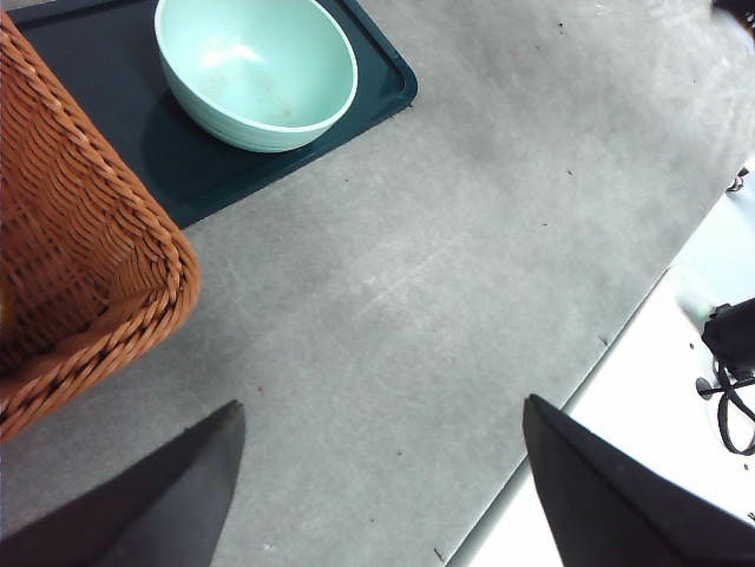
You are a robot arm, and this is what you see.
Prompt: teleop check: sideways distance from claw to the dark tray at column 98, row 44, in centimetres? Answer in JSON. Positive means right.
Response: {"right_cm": -18.2}

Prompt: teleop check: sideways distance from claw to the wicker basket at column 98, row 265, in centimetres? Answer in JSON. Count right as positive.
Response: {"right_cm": -14.7}

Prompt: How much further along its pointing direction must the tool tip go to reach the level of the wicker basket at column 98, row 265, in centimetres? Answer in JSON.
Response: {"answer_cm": 15.5}

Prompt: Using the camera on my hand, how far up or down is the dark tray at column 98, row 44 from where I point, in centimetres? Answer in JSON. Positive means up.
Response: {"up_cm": 9.4}

